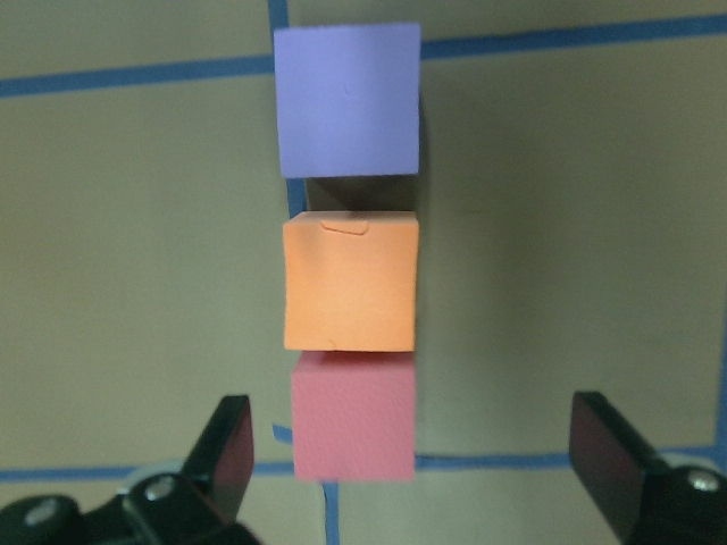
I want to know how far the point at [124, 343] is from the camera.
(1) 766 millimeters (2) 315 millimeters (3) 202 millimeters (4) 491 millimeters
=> (2)
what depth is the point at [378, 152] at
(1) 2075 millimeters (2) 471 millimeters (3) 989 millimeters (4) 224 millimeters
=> (4)
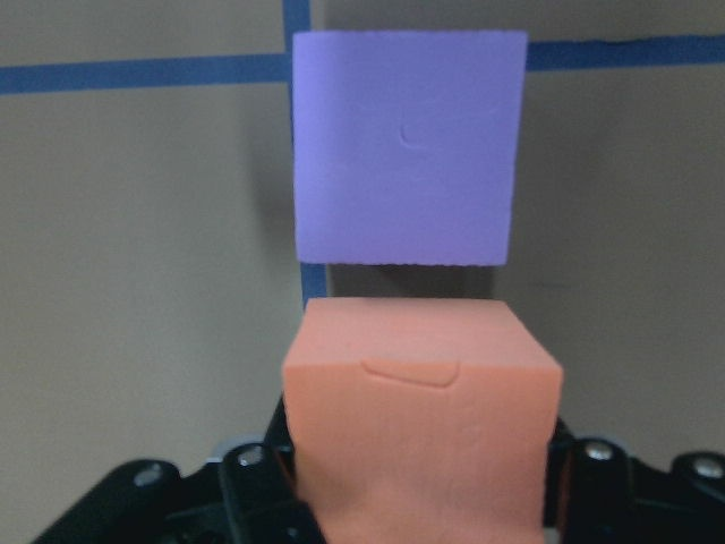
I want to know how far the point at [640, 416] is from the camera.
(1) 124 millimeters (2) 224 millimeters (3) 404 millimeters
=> (2)
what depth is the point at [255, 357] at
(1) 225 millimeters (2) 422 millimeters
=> (1)
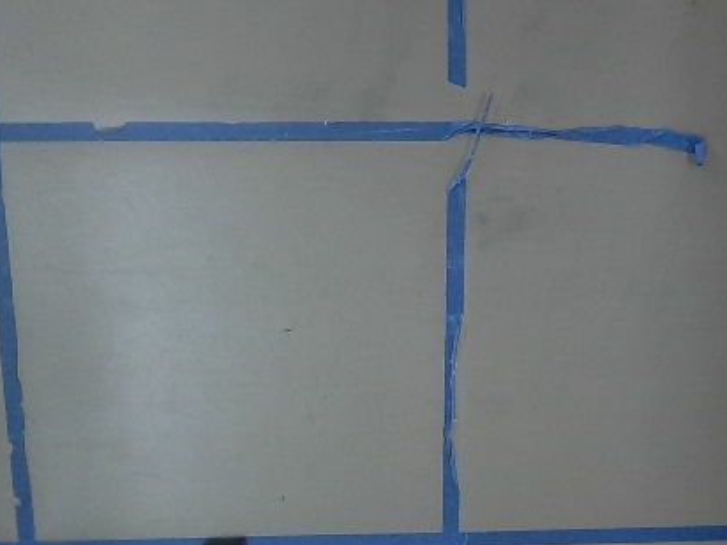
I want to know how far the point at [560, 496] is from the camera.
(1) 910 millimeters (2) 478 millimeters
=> (2)
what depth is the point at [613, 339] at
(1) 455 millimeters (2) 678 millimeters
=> (1)
